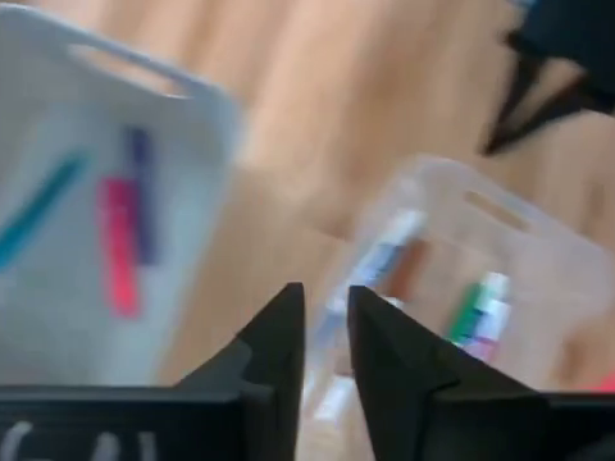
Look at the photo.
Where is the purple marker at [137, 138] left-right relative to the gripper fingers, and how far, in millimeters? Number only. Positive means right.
-113
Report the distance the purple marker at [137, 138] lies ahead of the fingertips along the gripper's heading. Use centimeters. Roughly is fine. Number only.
17
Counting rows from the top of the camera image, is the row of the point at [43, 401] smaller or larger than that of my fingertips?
larger
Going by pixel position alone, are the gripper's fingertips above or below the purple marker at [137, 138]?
below
